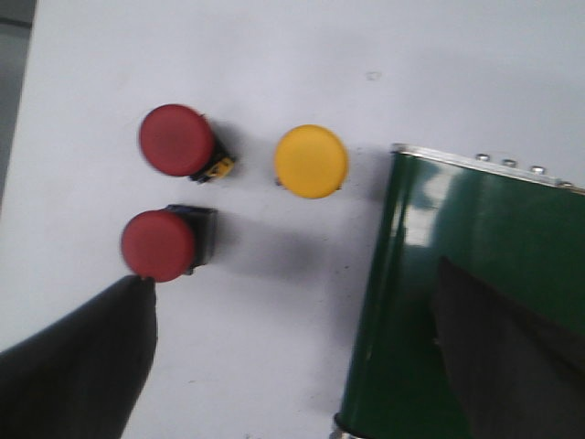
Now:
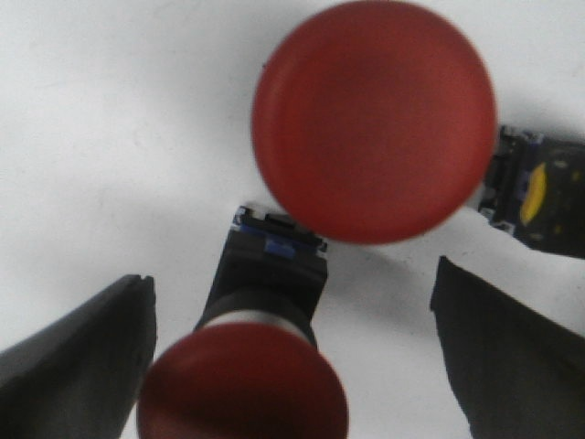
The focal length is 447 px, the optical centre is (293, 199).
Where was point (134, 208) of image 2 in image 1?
[125, 217]
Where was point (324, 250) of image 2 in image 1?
[210, 215]
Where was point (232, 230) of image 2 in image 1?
[164, 209]
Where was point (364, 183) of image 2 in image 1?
[175, 156]
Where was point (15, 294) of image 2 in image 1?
[71, 273]
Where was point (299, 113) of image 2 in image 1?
[152, 139]
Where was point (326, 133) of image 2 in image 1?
[161, 143]
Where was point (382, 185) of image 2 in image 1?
[181, 155]
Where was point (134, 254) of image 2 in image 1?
hidden
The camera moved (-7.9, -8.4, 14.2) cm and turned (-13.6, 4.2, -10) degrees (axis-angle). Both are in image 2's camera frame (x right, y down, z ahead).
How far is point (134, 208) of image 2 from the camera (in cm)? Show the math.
In image 1: (125, 217)
Lens distortion: small
Without the rotation = (125, 217) rotated by (13.6, -4.2, 10) degrees = (90, 74)
Parallax in y = 74 - 208 = -134 px
Pixels from centre = 74 - 199 = -125 px
Depth = (focal length × move down - pixels from centre × move ahead) / parallax = (447 × (-8.4) - (-125) × 14.2) / (-134) = (-3754.8 - (-1775)) / (-134) = -1979.8 / (-134) = 14.8 cm
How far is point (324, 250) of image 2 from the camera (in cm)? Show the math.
In image 1: (210, 215)
Lens distortion: small
Without the rotation = (210, 215) rotated by (13.6, -4.2, 10) degrees = (181, 89)
Parallax in y = 89 - 250 = -161 px
Pixels from centre = 89 - 199 = -110 px
Depth = (focal length × move down - pixels from centre × move ahead) / parallax = (447 × (-8.4) - (-110) × 14.2) / (-161) = (-3754.8 - (-1562)) / (-161) = -2192.8 / (-161) = 13.6 cm
